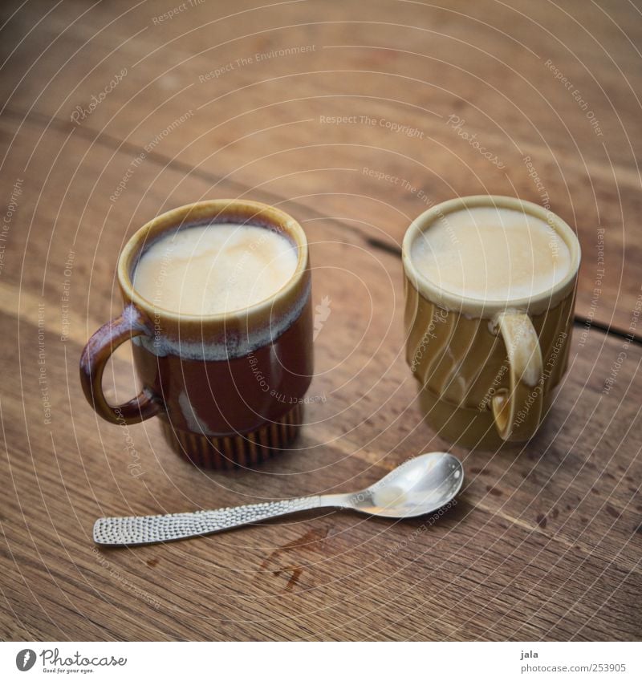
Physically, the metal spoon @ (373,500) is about 15 centimeters in length.
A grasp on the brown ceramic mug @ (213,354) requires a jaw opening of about 9 centimeters.
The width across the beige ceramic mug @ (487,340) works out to 6 centimeters.
